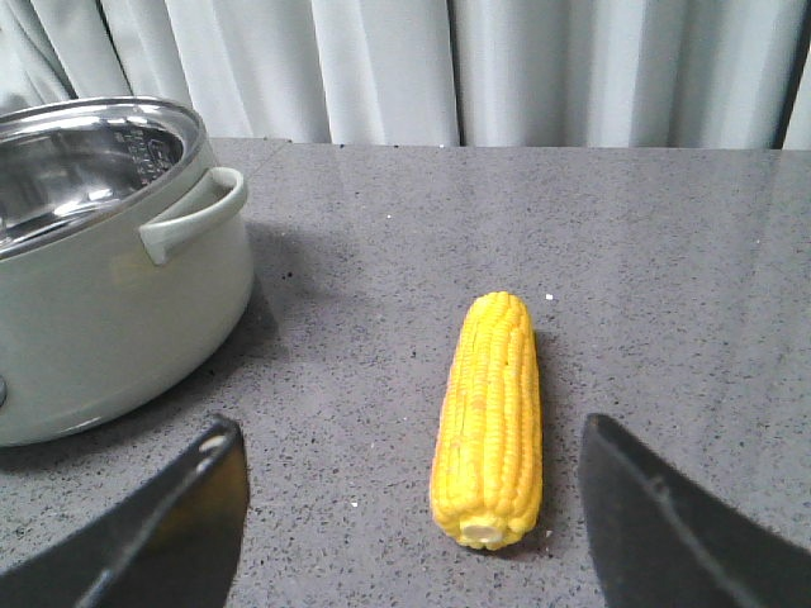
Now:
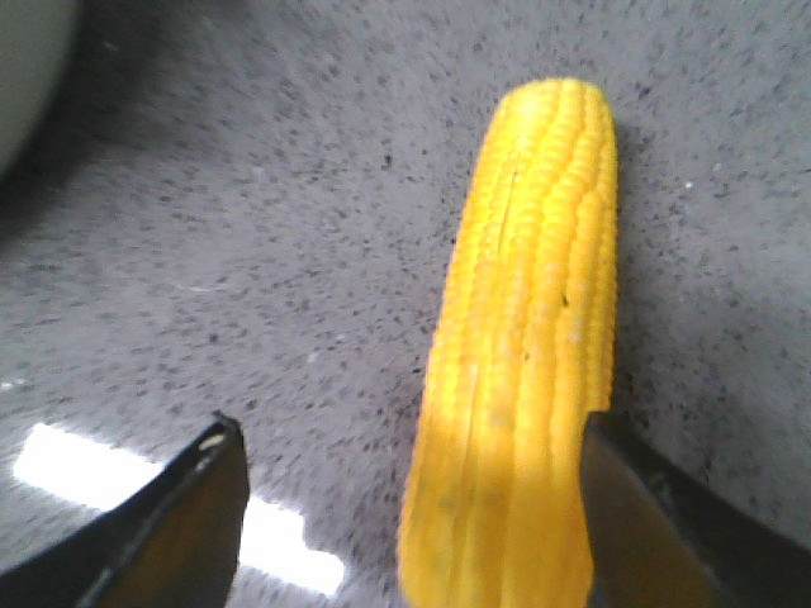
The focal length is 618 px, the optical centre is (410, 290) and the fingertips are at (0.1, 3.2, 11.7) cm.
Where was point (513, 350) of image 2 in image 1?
[483, 380]
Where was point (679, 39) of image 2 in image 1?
[566, 297]
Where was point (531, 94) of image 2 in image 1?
[484, 298]
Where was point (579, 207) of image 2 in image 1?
[511, 332]
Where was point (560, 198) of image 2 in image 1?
[501, 327]
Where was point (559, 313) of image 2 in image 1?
[504, 367]
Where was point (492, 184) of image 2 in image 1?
[467, 331]
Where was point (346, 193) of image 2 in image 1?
[391, 369]
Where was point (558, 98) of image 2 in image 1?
[496, 296]
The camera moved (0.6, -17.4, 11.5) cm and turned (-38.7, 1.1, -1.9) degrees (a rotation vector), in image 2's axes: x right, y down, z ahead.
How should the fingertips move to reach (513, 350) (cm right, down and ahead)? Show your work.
Match in image 1: (483, 380)
Lens distortion: small
Without the rotation = (483, 380) rotated by (38.7, -1.1, 1.9) degrees = (485, -70)
Disparity in y = -70 - 350 = -420 px
Pixels from centre = -70 - 290 = -360 px
Depth = (focal length * move down - pixels from centre * move ahead) / disparity = (618 * (-17.4) - (-360) * 11.5) / (-420) = (-10753.2 - (-4140)) / (-420) = -6613.2 / (-420) = 15.7 cm
Right of the camera = (x - centre x) * depth / focal length = (513 - 410) * 15.7 / 618 = 2.6 cm
Down from the camera = (y - centre y) * depth / focal length = (350 - 290) * 15.7 / 618 = 1.5 cm
From the fingertips = (right, down, depth) - fingertips = (2.6, 1.5, 15.7) - (0.1, 3.2, 11.7) = (2.5, -1.7, 4.0) cm
Between the fingers? no
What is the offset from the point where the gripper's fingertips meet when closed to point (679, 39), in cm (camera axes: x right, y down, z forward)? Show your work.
Match in image 1: (566, 297)
Lens distortion: small
Without the rotation = (566, 297) rotated by (38.7, -1.1, 1.9) degrees = (600, -185)
Disparity in y = -185 - 39 = -224 px
Pixels from centre = -185 - 290 = -475 px
Depth = (focal length * move down - pixels from centre * move ahead) / disparity = (618 * (-17.4) - (-475) * 11.5) / (-224) = (-10753.2 - (-5462.5)) / (-224) = -5290.7 / (-224) = 23.6 cm
Right of the camera ≈ 10.1 cm
Down from the camera ≈ -9.4 cm
From the fingertips = (right, down, depth) - fingertips = (10.1, -9.4, 23.6) - (0.1, 3.2, 11.7) = (10.0, -12.6, 11.9) cm
Between the fingers? no
